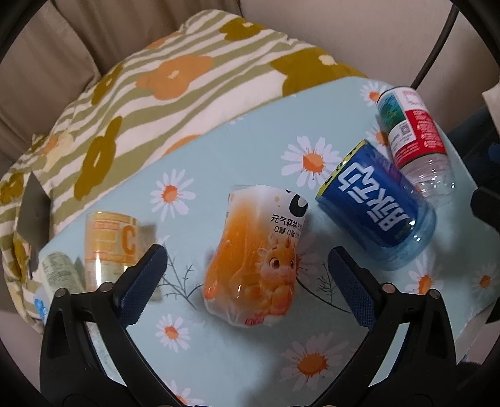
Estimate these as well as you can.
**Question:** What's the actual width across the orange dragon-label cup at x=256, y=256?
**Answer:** 5.2 cm

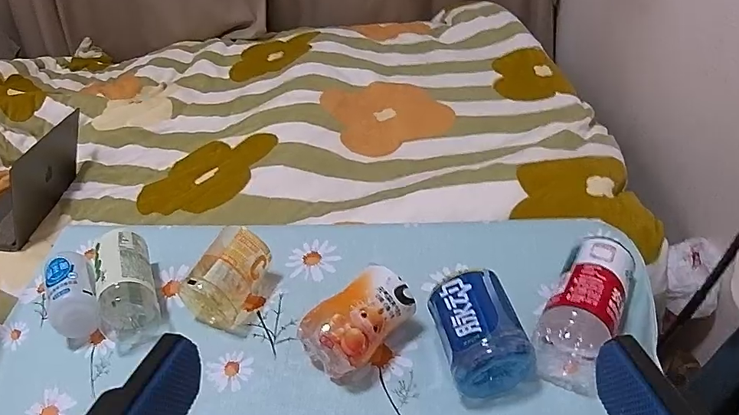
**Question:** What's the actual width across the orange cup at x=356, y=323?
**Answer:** 5.7 cm

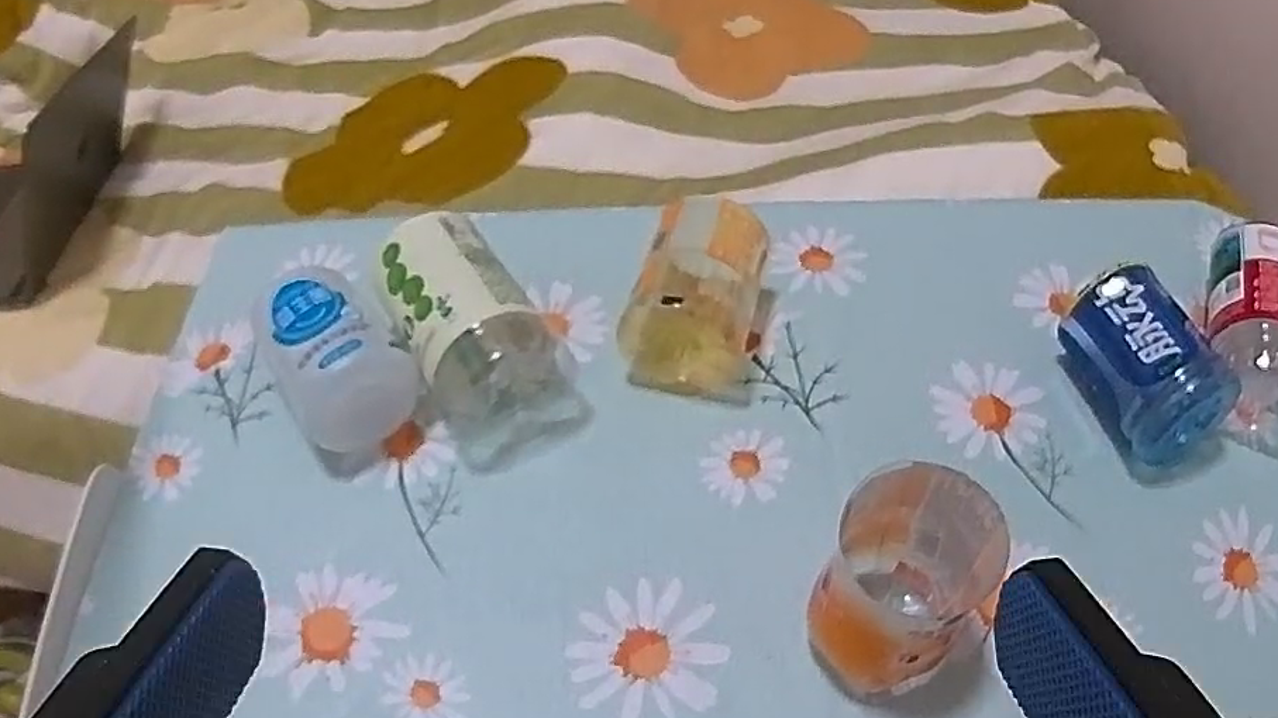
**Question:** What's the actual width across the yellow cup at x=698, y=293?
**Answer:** 6.1 cm

